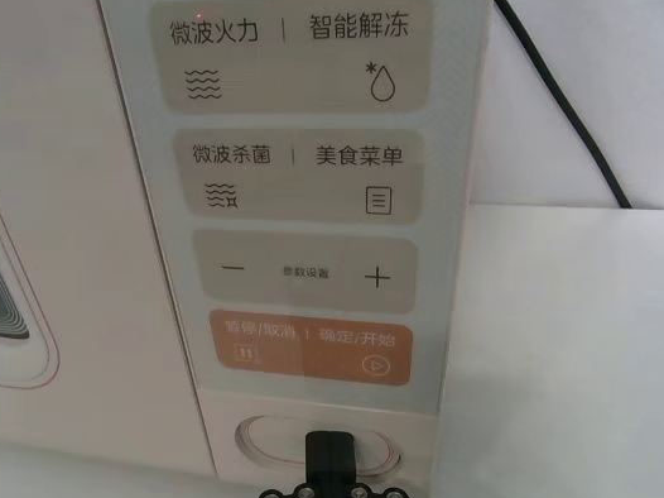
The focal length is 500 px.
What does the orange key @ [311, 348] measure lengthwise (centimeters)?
approximately 5.8 cm

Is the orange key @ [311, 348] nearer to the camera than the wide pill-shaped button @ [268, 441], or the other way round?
the orange key

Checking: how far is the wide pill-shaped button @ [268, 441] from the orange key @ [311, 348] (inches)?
approximately 1.9 in

